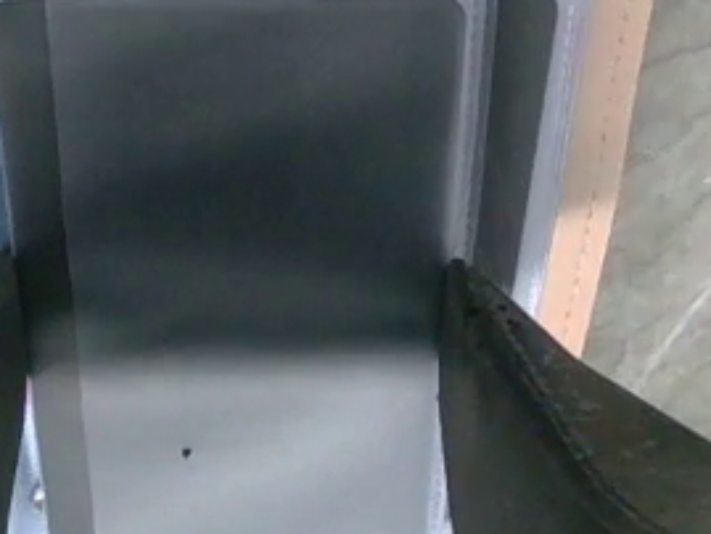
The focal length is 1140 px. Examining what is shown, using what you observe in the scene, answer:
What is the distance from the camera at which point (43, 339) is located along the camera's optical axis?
14.5 centimetres

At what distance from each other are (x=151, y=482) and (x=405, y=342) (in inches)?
1.60

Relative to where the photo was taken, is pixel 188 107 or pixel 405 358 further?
pixel 405 358

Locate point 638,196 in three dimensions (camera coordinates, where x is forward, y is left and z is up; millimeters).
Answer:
(179, -43, 11)

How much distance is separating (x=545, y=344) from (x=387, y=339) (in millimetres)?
40

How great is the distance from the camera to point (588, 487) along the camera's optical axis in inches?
3.19

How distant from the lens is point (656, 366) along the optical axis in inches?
7.89

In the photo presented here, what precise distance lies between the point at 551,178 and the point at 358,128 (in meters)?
0.040

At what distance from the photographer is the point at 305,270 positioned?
0.470 ft

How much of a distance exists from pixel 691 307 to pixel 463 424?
8.0cm

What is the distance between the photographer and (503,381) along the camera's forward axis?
0.106 meters

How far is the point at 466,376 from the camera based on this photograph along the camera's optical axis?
12.5 cm

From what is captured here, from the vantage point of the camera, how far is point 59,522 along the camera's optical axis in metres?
0.161

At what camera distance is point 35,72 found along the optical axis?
12.6 centimetres

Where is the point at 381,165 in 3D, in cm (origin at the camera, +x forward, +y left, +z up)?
(13.6, -0.3, 1.2)

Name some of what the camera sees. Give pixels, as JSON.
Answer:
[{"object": "clear sleeve", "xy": [241, 173]}]
